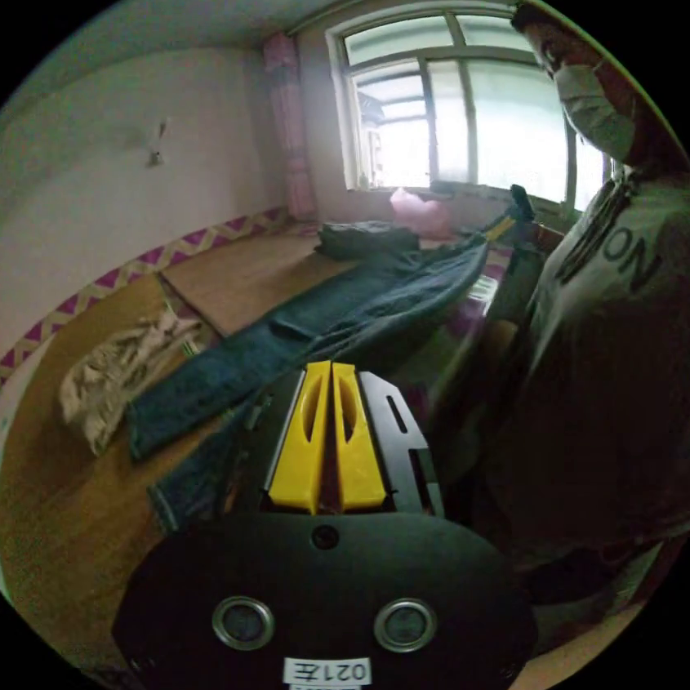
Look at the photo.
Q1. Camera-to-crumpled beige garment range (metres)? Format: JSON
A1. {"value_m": 0.411}

